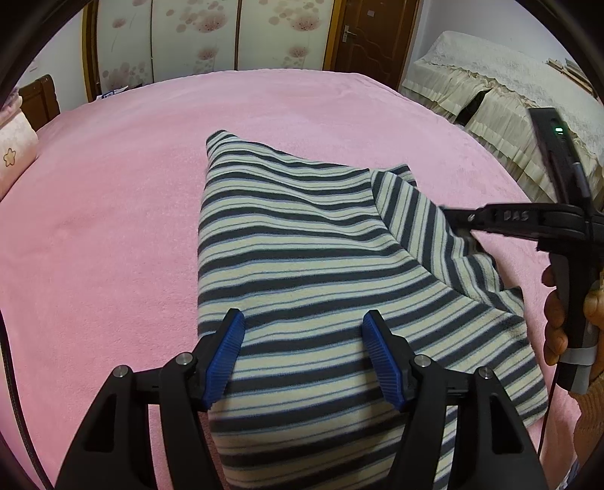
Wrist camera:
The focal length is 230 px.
Quick one: depth of the spot at (118, 280)? In inches, please.
5.6
Quick one: depth of the spot at (299, 193)? In inches, please.
7.7
Quick one: depth of the spot at (413, 224)? In inches, please.
7.2
Quick one: depth of the spot at (164, 337)? In inches, please.
4.9
Quick one: depth of the spot at (267, 325)? In inches, please.
4.8
Quick one: depth of the spot at (221, 388)? In inches, please.
3.0
Tell me the distance between the spot at (267, 325) and the spot at (164, 337). In inches, please.
2.8
